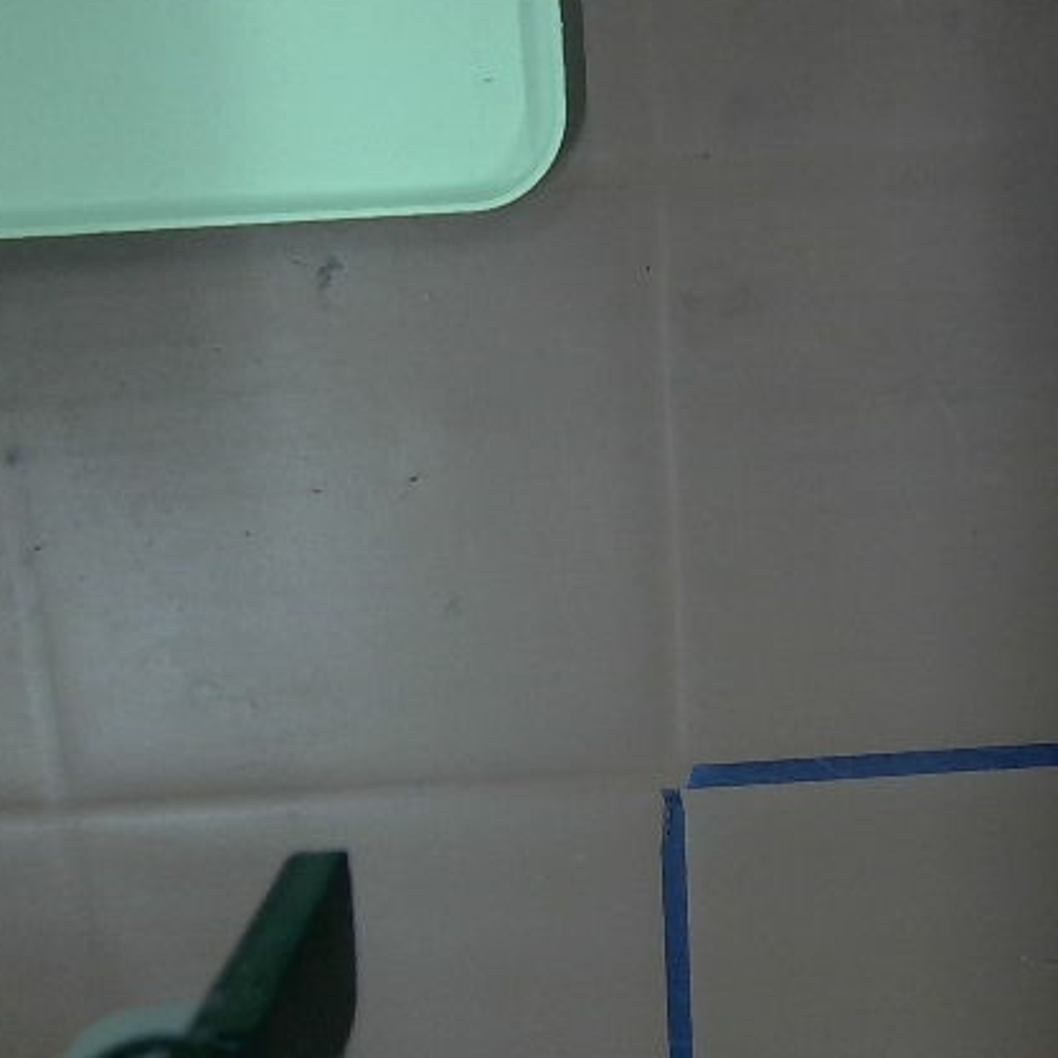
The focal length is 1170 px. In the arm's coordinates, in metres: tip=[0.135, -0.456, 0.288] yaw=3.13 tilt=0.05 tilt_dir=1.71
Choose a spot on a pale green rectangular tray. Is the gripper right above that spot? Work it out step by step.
Pale green rectangular tray: pixel (158, 19)
Where the gripper would land: (645, 492)
Offset right in the picture ≈ -0.167 m
Offset up in the picture ≈ 0.174 m
Picture right, in the arm's axes = (cos(yaw), sin(yaw)) = (cos(3.13), sin(3.13)) = (-1.000, 0.012)
Picture up, in the arm's axes = (-sin(yaw), cos(yaw)) = (-0.012, -1.000)
Move = offset right × picture right + offset up × picture up = -0.167 × (-1.000, 0.012) + 0.174 × (-0.012, -1.000) = (0.165, -0.176) m
Target = tip + move = (0.135, -0.456) + (0.165, -0.176) = (0.300, -0.632) m
Length of the move = √(0.165² + (-0.176)²) = 0.241 m
Lined up (within 0.02 m)? 0.241 ≥ 0.02, so no
